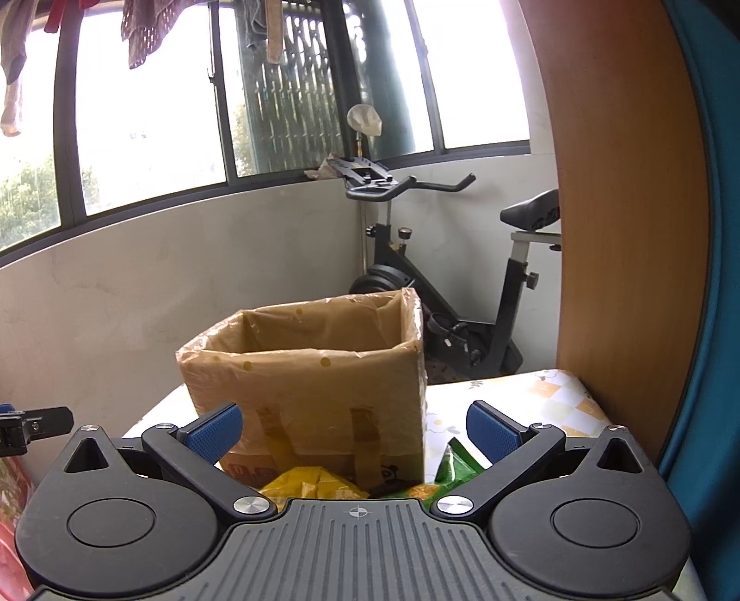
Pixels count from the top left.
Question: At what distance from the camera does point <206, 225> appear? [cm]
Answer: Approximately 123.1 cm.

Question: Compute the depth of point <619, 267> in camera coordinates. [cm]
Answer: Approximately 48.5 cm.

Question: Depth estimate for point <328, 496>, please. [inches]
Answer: Approximately 11.8 in.

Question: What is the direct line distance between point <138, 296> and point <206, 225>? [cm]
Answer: Approximately 37.8 cm.

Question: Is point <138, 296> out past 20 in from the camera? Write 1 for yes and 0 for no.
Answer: 1

